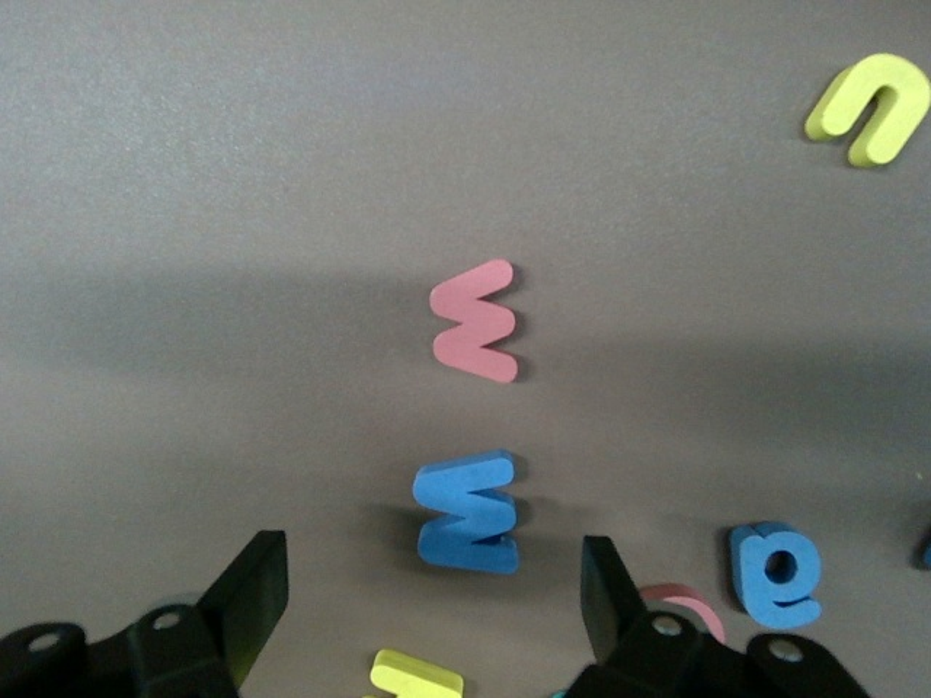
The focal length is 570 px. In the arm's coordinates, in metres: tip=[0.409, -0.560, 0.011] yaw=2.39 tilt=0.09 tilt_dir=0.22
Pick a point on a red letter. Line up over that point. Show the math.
Red letter: pixel (476, 322)
Going straight down, the gripper lands at: (438, 548)
Error right in the image ~ 0.013 m
Error up in the image ~ 0.071 m
Image right, in the arm's axes = (cos(yaw), sin(yaw)) = (cos(2.39), sin(2.39)) = (-0.731, 0.683)
Image up, in the arm's axes = (-sin(yaw), cos(yaw)) = (-0.683, -0.731)
Move = error right * image right + error up * image up = 0.013 * (-0.731, 0.683) + 0.071 * (-0.683, -0.731) = (-0.058, -0.043) m
New position = tip + move = (0.409, -0.560) + (-0.058, -0.043) = (0.351, -0.603) m
Length of the move = sqrt((-0.058)**2 + (-0.043)**2) = 0.072 m
Lined up already (within 0.02 m)? 0.072 >= 0.02, so no
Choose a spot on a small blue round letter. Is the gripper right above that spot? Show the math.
Small blue round letter: pixel (778, 575)
Going straight down, the gripper lands at: (438, 548)
Error right in the image ~ 0.106 m
Error up in the image ~ -0.010 m
Image right, in the arm's axes = (cos(yaw), sin(yaw)) = (cos(2.39), sin(2.39)) = (-0.731, 0.683)
Image up, in the arm's axes = (-sin(yaw), cos(yaw)) = (-0.683, -0.731)
Move = error right * image right + error up * image up = 0.106 * (-0.731, 0.683) + (-0.010) * (-0.683, -0.731) = (-0.071, 0.080) m
New position = tip + move = (0.409, -0.560) + (-0.071, 0.080) = (0.338, -0.480) m
Length of the move = sqrt((-0.071)**2 + 0.080**2) = 0.107 m
Lined up (within 0.02 m)? 0.107 >= 0.02, so no
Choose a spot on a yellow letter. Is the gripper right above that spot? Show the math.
Yellow letter: pixel (882, 74)
Going straight down, the gripper lands at: (438, 548)
Error right in the image ~ 0.121 m
Error up in the image ~ 0.135 m
Image right, in the arm's axes = (cos(yaw), sin(yaw)) = (cos(2.39), sin(2.39)) = (-0.731, 0.683)
Image up, in the arm's axes = (-sin(yaw), cos(yaw)) = (-0.683, -0.731)
Move = error right * image right + error up * image up = 0.121 * (-0.731, 0.683) + 0.135 * (-0.683, -0.731) = (-0.181, -0.016) m
New position = tip + move = (0.409, -0.560) + (-0.181, -0.016) = (0.228, -0.576) m
Length of the move = sqrt((-0.181)**2 + (-0.016)**2) = 0.182 m
Lined up (within 0.02 m)? 0.182 >= 0.02, so no
